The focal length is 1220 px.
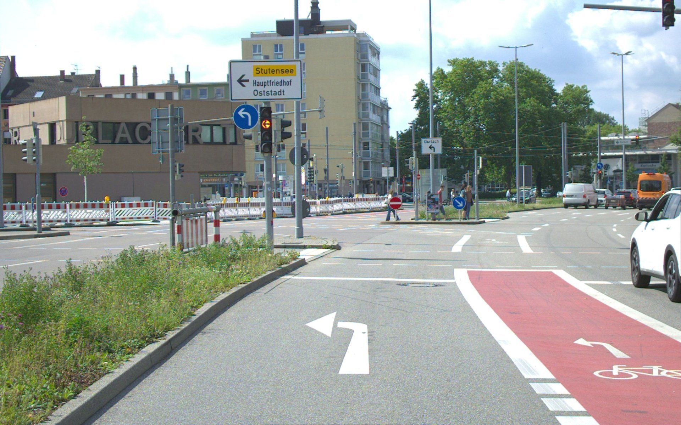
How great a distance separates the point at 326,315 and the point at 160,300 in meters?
2.35

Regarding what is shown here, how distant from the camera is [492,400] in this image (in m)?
8.90

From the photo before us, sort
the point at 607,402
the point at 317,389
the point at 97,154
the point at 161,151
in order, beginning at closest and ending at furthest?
1. the point at 607,402
2. the point at 317,389
3. the point at 97,154
4. the point at 161,151

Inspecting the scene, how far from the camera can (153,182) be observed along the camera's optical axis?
3049 inches

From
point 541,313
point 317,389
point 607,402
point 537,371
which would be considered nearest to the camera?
point 607,402

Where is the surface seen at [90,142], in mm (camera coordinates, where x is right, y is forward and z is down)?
(-13829, 67819, -3635)

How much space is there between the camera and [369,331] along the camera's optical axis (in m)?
13.0

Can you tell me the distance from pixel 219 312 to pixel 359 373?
4022mm

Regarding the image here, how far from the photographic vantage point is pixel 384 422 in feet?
26.2

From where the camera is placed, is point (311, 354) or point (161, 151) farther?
point (161, 151)

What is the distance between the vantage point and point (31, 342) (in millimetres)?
10102

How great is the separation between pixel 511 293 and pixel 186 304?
21.3 feet

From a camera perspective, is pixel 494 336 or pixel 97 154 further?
pixel 97 154

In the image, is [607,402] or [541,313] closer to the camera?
[607,402]

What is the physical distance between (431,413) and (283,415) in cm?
101

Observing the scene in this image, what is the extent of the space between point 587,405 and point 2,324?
4.96 m

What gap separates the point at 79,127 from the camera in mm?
74351

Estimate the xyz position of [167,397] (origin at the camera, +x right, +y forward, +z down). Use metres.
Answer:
(-1.24, 8.85, 1.37)

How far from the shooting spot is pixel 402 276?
21.6 metres

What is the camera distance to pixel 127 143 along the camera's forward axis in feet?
250

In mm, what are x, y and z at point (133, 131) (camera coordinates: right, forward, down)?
(-12888, 76681, -4794)

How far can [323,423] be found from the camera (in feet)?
25.9

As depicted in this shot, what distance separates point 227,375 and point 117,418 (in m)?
1.88
